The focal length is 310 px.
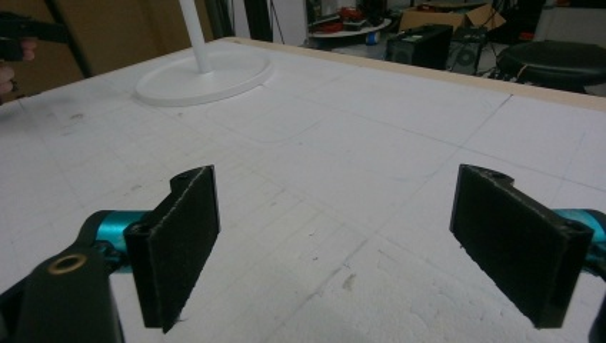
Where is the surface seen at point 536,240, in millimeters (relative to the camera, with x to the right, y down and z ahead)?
(52, 16, 68)

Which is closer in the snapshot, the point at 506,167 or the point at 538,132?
the point at 506,167

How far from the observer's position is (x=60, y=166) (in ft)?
1.017

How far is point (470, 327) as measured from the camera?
144 mm

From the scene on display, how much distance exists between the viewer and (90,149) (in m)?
0.331

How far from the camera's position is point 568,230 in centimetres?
6.2

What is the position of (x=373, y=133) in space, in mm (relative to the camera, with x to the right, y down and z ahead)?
(67, -35, 295)

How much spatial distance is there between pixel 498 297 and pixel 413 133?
0.543 feet

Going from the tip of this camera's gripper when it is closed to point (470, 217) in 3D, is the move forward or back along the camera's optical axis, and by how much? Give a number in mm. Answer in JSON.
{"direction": "back", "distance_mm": 19}

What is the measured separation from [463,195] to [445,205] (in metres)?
0.122

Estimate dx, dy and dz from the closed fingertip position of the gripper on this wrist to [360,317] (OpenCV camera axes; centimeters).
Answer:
(2.0, 6.6, 4.1)

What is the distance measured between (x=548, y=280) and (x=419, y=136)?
0.229 m

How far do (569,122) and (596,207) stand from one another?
0.389ft

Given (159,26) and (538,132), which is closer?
(538,132)

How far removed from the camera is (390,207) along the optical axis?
21.2 centimetres

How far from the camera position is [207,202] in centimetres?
9.4

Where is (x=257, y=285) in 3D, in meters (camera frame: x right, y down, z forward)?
(-0.025, 0.064, 0.175)

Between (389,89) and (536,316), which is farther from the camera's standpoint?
(389,89)

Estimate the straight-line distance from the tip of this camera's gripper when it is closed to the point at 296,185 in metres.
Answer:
0.133

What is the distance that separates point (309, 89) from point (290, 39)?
234.0 cm

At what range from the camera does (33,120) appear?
1.373ft

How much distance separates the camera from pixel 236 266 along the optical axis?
7.35 inches

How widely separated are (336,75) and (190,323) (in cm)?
36.4

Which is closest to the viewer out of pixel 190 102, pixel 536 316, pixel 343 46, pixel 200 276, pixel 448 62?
pixel 536 316

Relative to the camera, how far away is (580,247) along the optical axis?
0.061 metres

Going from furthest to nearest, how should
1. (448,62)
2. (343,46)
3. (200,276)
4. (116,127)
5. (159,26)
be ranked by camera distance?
(343,46), (159,26), (448,62), (116,127), (200,276)

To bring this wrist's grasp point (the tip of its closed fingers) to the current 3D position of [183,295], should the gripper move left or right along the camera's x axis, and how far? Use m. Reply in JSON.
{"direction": "left", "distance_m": 0.038}
